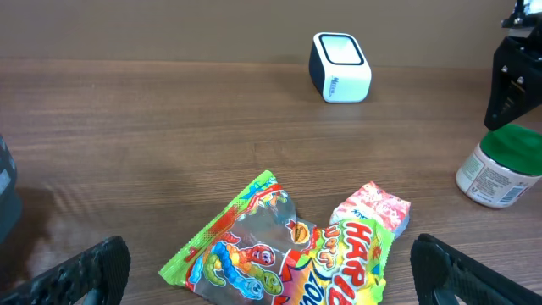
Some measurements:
The direct distance between the green lid at 511,144 and the Haribo bag at 260,258 works out to 297 millimetres.
The white barcode scanner measures 111 millimetres across.
In camera coordinates, the green lid has a depth of 296 millimetres.
Seen from the camera, the white barcode scanner lies at a depth of 466 millimetres.
